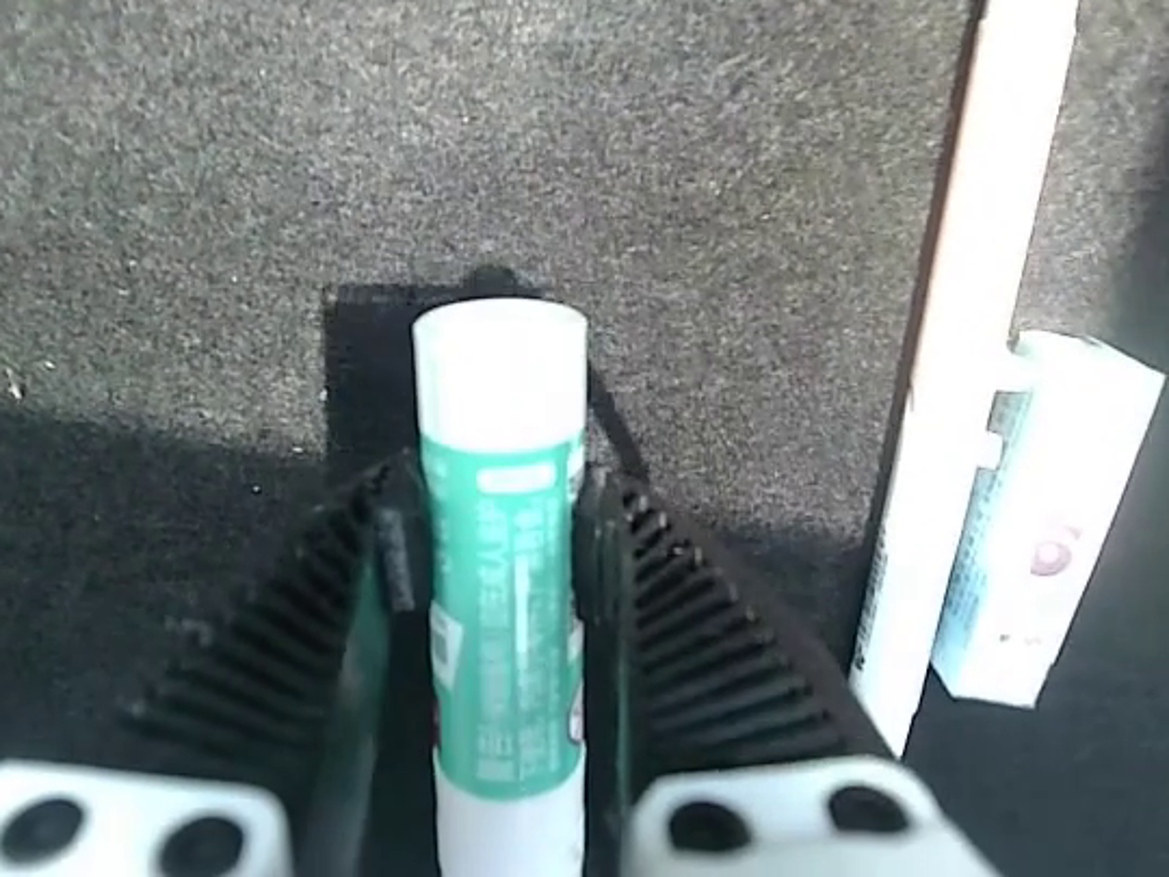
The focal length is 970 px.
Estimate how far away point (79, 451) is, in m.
0.162
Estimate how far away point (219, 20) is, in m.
0.143
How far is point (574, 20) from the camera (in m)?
0.145
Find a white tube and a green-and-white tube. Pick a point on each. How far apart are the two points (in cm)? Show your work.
White tube: pixel (1022, 48), depth: about 14.0 cm
Green-and-white tube: pixel (498, 362), depth: about 12.1 cm
Difference across the image: about 8.7 cm
Depth difference = 14.0 - 12.1 = 1.9 cm
Distance = sqrt(difference across the image^2 + depth difference^2) = sqrt(8.7^2 + 1.9^2) = 8.9 cm
